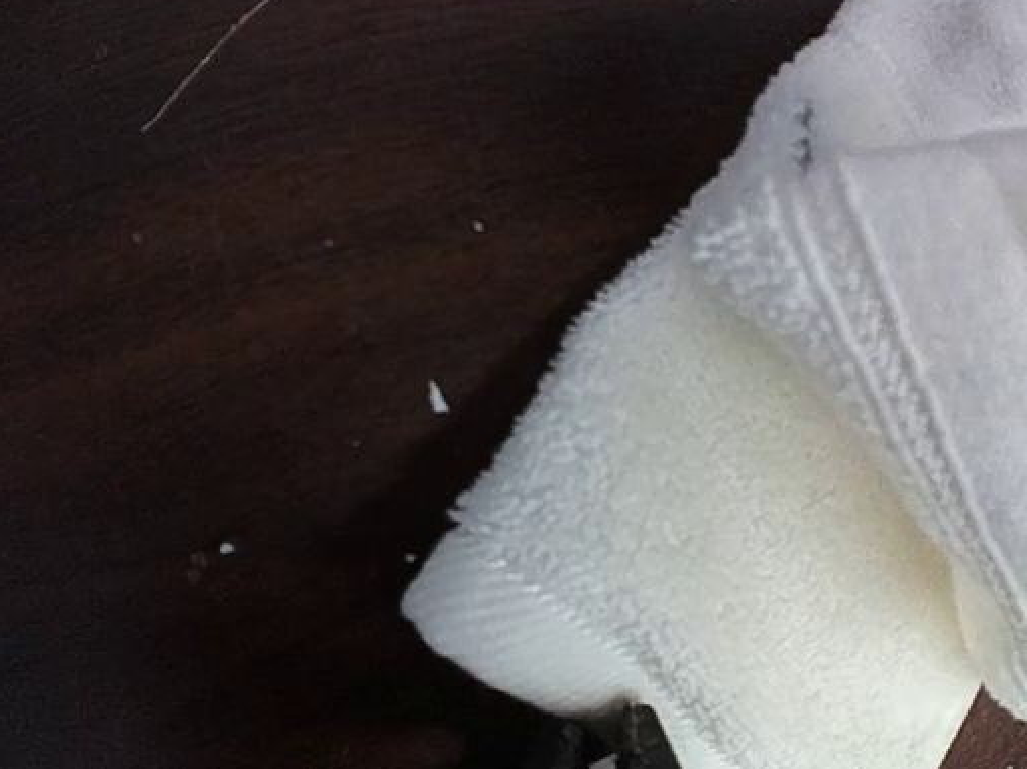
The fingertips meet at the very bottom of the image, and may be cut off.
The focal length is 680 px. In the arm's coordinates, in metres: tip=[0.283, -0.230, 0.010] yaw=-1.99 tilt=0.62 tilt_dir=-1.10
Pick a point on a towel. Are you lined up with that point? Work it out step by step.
Towel: at (757, 519)
Where the gripper would land if lowered straight down: (599, 735)
Offset right in the image ≈ 0.023 m
Offset up in the image ≈ 0.033 m
Image right, in the arm's axes = (cos(yaw), sin(yaw)) = (cos(-1.99), sin(-1.99)) = (-0.407, -0.913)
Image up, in the arm's axes = (-sin(yaw), cos(yaw)) = (0.913, -0.407)
Move = offset right × image right + offset up × image up = 0.023 × (-0.407, -0.913) + 0.033 × (0.913, -0.407) = (0.021, -0.034) m
New position = tip + move = (0.283, -0.230) + (0.021, -0.034) = (0.304, -0.264) m
Distance to move = √(0.021² + (-0.034)²) = 0.040 m
Lined up (within 0.02 m)? 0.040 ≥ 0.02, so no
